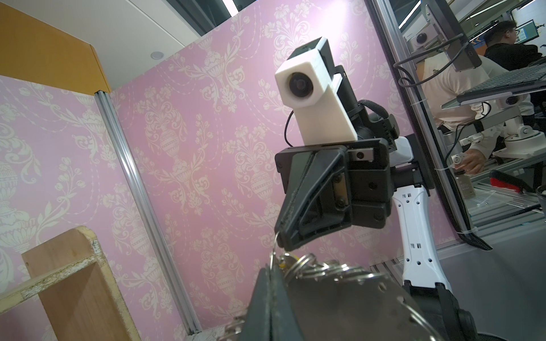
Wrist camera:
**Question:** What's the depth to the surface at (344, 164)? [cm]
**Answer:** 15.9 cm

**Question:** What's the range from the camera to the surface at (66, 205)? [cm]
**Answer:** 54.7 cm

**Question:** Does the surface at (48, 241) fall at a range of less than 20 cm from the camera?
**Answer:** no

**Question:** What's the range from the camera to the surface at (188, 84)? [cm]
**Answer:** 70.8 cm

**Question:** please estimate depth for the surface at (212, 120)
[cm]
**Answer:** 70.5 cm

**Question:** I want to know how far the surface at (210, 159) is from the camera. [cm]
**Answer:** 72.0 cm

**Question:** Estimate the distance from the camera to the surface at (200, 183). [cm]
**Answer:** 73.5 cm

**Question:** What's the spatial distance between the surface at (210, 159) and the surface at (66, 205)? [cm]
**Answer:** 41.7 cm

